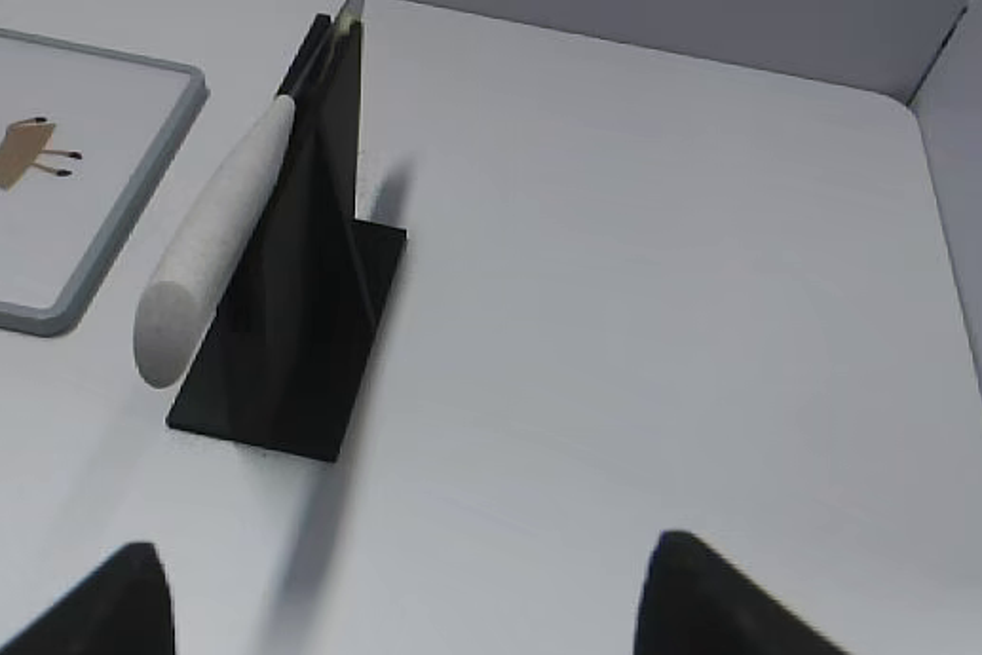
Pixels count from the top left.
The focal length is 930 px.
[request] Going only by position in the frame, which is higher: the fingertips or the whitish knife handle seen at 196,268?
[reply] the whitish knife handle seen at 196,268
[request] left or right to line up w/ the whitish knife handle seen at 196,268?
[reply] left
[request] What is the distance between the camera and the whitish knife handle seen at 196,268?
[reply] 0.272 m
